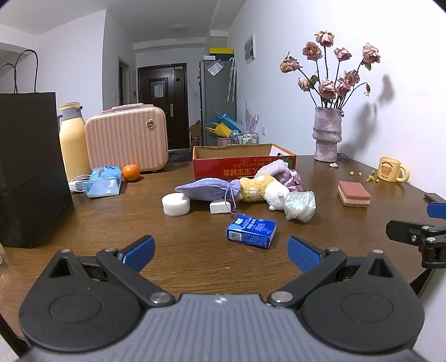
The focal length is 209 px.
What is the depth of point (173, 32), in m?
3.346
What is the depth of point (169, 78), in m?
4.334
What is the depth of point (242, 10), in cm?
219.1
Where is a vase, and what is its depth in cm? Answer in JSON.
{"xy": [327, 133], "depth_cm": 77.7}
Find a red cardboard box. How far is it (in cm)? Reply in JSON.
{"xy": [244, 164], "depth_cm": 62.2}
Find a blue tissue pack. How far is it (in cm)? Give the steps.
Position in the image: (251, 231)
Endpoints: (228, 225), (273, 236)
Apparent span = √((273 − 228)² + (236 − 225)²) = 46 px
Physical span ≈ 7.7 cm
Depth = focal length × physical span ÷ apparent span = 209 × 7.7 ÷ 46 = 35.0 cm
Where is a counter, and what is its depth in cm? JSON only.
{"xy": [195, 251], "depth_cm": 32.4}
